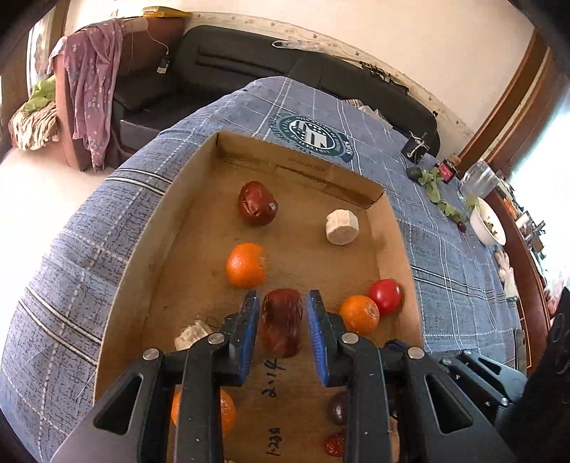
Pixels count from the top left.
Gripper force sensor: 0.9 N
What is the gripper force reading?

0.9 N

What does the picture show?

A black gripper reaches into a brown tray holding small red, orange and brown fruit-like items, on a table with a blue checked cloth.

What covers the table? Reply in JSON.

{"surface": "table", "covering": "blue checked cloth"}

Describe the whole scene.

A shallow brown tray with small round items in red, orange, brown and cream sits on a table covered by a blue checked cloth, with black gripper fingers over it. Other things, including a white bowl and some green leaves, are further along the table. A black sofa stands against the wall behind, and a purplish cloth hangs at the left.

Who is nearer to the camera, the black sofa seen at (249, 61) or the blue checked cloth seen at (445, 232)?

the blue checked cloth

